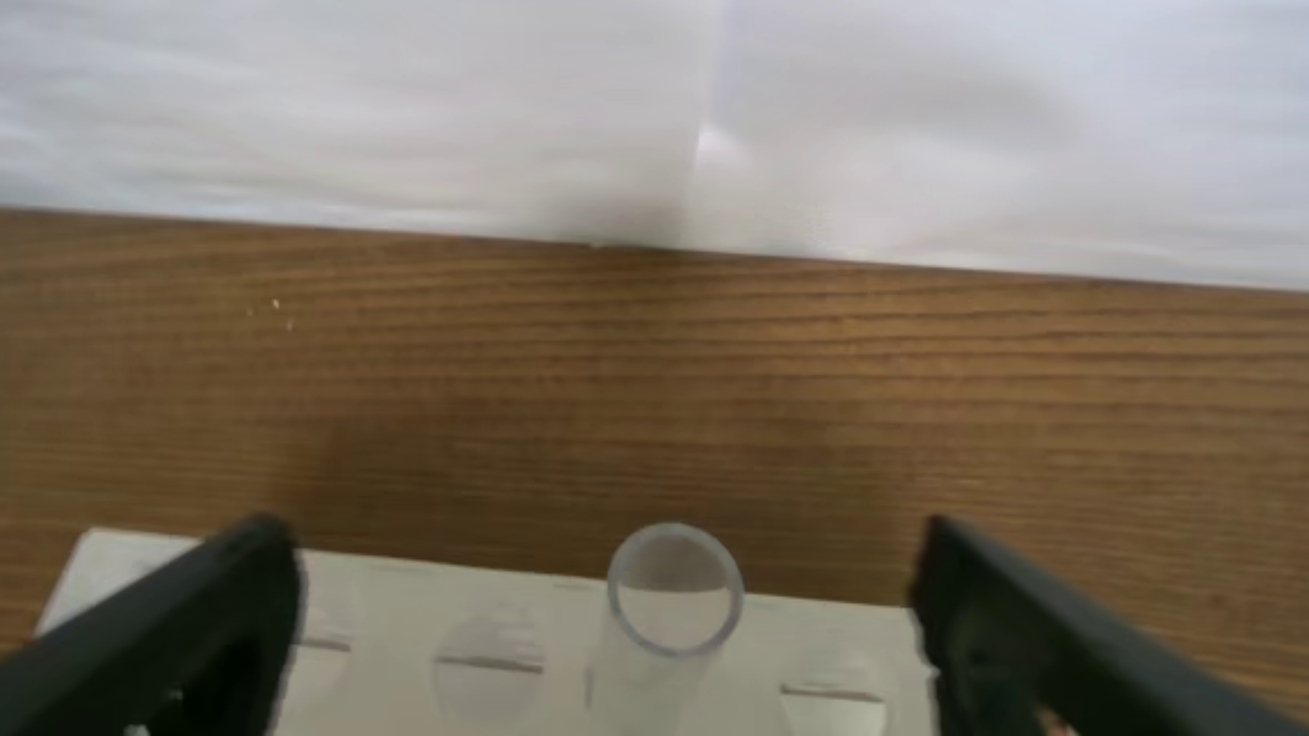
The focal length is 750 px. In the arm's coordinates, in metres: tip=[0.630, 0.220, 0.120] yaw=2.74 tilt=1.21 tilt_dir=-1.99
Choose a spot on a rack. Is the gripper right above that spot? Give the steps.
Rack: at (448, 643)
Going straight down, the gripper lands at: (612, 708)
Offset right in the image: about -0.047 m
Offset up in the image: about 0.014 m
Image right, in the arm's axes = (cos(yaw), sin(yaw)) = (cos(2.74), sin(2.74)) = (-0.920, 0.391)
Image up, in the arm's axes = (-sin(yaw), cos(yaw)) = (-0.391, -0.920)
Move = offset right * image right + offset up * image up = -0.047 * (-0.920, 0.391) + 0.014 * (-0.391, -0.920) = (0.038, -0.031) m
Target = tip + move = (0.630, 0.220) + (0.038, -0.031) = (0.668, 0.189) m
Distance to move = sqrt(0.038^2 + (-0.031)^2) = 0.049 m
Lined up (within 0.02 m)? 0.049 >= 0.02, so no
